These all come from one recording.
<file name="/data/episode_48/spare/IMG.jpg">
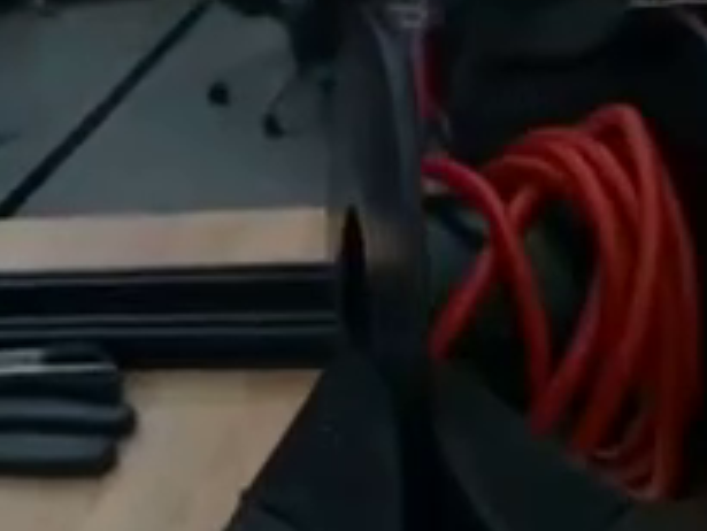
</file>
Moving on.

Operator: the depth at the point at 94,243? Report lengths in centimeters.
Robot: 69.4 centimetres
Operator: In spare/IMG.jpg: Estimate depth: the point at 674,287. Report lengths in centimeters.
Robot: 12.8 centimetres
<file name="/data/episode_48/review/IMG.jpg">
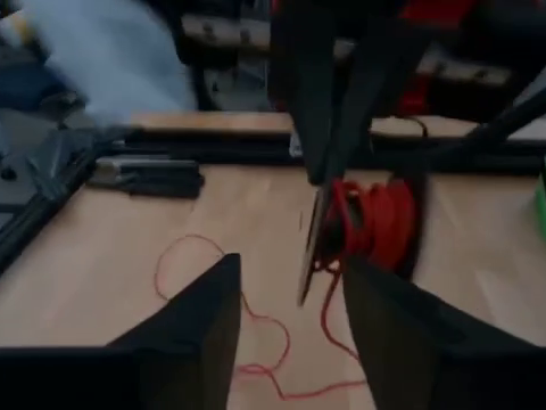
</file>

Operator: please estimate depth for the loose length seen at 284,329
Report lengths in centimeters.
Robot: 31.5 centimetres
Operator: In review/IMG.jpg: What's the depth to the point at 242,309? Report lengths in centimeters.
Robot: 33.2 centimetres
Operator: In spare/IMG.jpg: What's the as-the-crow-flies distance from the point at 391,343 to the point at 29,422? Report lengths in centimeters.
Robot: 43.5 centimetres
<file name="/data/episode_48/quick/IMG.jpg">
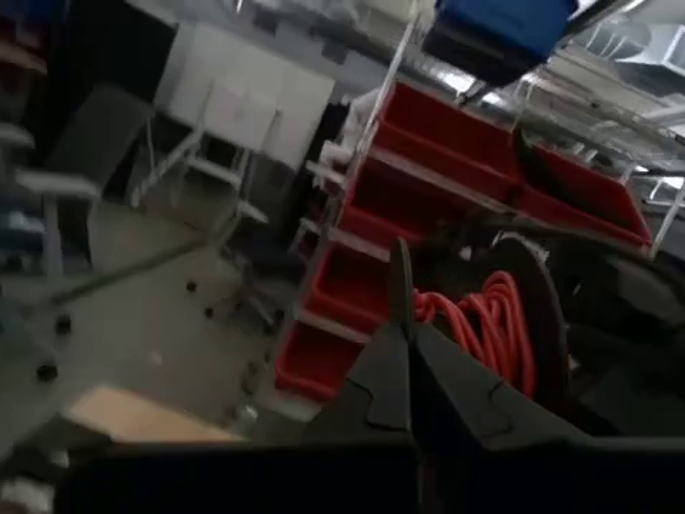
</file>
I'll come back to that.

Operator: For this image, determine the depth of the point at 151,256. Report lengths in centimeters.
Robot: 336.9 centimetres
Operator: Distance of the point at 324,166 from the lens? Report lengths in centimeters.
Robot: 216.4 centimetres
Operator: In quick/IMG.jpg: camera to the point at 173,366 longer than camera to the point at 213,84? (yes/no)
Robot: no
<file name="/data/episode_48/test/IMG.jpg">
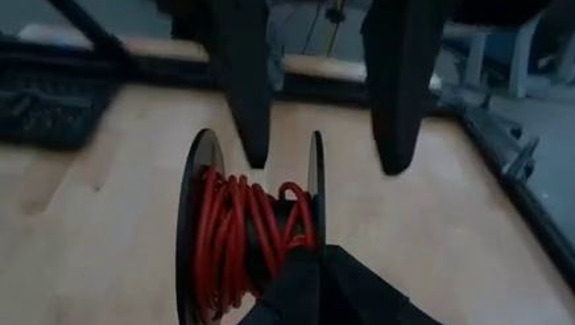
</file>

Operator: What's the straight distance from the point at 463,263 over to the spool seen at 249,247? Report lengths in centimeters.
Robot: 37.1 centimetres
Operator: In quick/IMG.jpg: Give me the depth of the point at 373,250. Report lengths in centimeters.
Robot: 166.6 centimetres
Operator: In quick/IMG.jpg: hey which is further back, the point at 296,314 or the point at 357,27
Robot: the point at 357,27
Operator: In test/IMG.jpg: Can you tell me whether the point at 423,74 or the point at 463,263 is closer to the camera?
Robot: the point at 423,74
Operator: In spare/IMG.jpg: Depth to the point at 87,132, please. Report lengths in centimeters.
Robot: 318.5 centimetres
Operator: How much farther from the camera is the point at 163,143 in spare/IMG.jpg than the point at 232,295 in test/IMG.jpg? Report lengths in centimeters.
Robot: 290.5 centimetres
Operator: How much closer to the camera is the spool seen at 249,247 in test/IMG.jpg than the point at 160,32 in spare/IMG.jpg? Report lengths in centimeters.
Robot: 384.4 centimetres
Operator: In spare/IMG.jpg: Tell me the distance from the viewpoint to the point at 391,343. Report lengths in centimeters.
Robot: 10.5 centimetres
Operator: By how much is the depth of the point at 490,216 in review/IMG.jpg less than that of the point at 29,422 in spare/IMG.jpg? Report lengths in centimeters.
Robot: 7.1 centimetres
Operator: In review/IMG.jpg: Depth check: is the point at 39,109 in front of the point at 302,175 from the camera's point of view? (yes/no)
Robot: no
